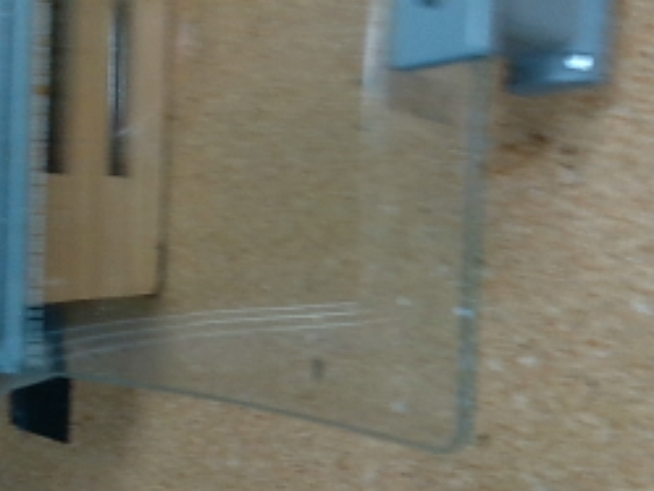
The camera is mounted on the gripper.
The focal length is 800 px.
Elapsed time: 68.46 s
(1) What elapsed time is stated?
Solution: 68.46 s
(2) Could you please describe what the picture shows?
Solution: The picture shows a transparent panel over a mottled brown surface, with a slotted light-wood-coloured piece and a pale blue strip at the left and grey-blue parts at the top right.
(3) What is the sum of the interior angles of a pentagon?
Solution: 540 degrees
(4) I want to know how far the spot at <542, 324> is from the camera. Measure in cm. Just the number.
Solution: 20.2
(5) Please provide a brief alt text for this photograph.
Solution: A blurry view of a clear panel with rounded corners above a speckled tan surface.
